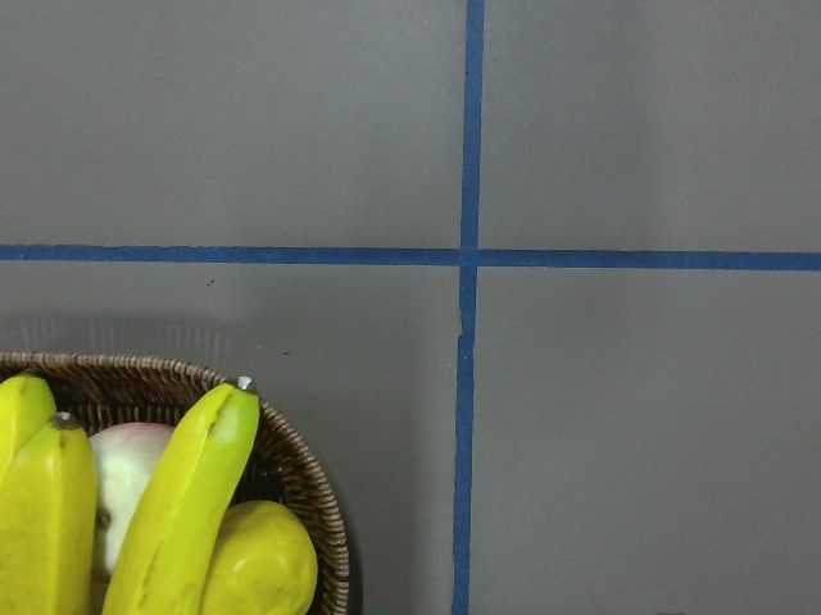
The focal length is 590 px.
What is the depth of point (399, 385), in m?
0.354
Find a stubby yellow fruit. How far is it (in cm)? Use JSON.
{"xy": [262, 556], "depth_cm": 28.8}
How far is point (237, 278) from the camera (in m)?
0.365
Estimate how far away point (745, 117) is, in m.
0.330
